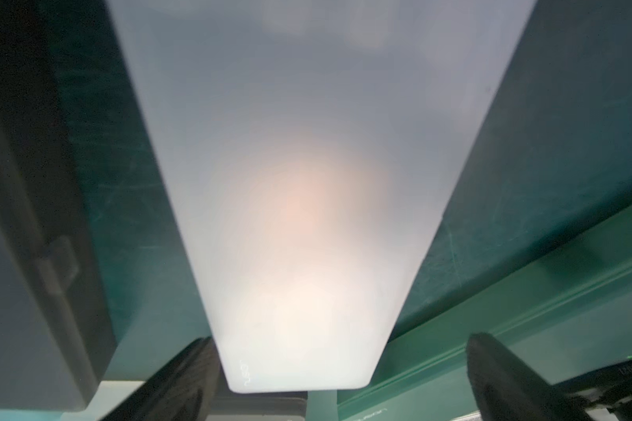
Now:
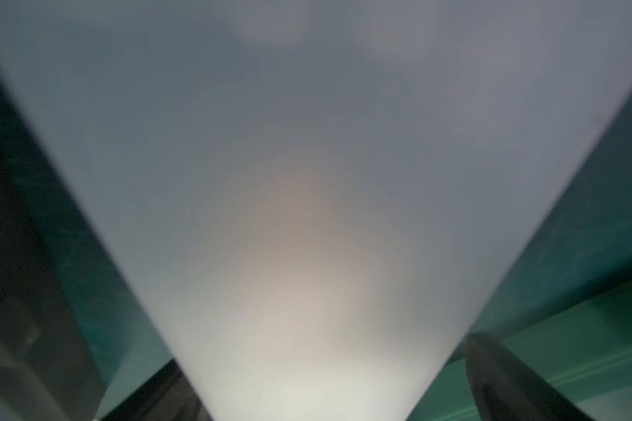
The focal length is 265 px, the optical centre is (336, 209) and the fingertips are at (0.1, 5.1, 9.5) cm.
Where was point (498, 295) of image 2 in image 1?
[460, 254]
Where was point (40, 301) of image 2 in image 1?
[80, 246]
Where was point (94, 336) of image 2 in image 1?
[113, 289]
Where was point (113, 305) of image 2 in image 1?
[134, 258]
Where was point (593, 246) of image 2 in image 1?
[534, 210]
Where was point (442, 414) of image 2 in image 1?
[415, 363]
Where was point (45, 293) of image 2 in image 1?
[82, 240]
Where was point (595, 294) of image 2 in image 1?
[541, 255]
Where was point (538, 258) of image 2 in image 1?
[491, 219]
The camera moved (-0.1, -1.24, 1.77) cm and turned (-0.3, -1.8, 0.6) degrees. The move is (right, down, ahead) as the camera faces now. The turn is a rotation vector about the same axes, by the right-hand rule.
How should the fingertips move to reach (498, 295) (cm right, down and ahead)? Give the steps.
Same point in image 1: (460, 254)
Lens distortion: small
Without the rotation = (460, 254) rotated by (0.3, 1.8, -0.6) degrees = (471, 252)
Shift in y = 252 - 295 = -43 px
Pixels from centre = 252 - 209 = 43 px
Depth = (focal length × move down - pixels from centre × move ahead) / shift = (265 × (-1.24) - 43 × 1.77) / (-43) = (-328.6 - 76.11) / (-43) = -404.71 / (-43) = 9.4 cm
Right of the camera ≈ 5.8 cm
Down from the camera ≈ 2.9 cm
From the fingertips = (right, down, depth) - fingertips = (5.8, 2.9, 9.4) - (0.1, 5.1, 9.5) = (5.7, -2.2, -0.1) cm
Between the fingers? no
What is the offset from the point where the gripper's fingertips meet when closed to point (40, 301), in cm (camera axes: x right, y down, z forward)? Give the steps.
Same point in image 1: (80, 246)
Lens distortion: small
Without the rotation = (80, 246) rotated by (0.3, 1.8, -0.6) degrees = (96, 246)
Shift in x = 96 - 40 = 56 px
Pixels from centre = 96 - 336 = -240 px
Depth = (focal length × move right - pixels from centre × move ahead) / shift = (265 × (-0.1) - (-240) × 1.77) / 56 = (-26.5 - (-424.8)) / 56 = 398.3 / 56 = 7.1 cm
Right of the camera ≈ -8.0 cm
Down from the camera ≈ 2.3 cm
From the fingertips = (right, down, depth) - fingertips = (-8.0, 2.3, 7.1) - (0.1, 5.1, 9.5) = (-8.1, -2.8, -2.4) cm
Between the fingers? no
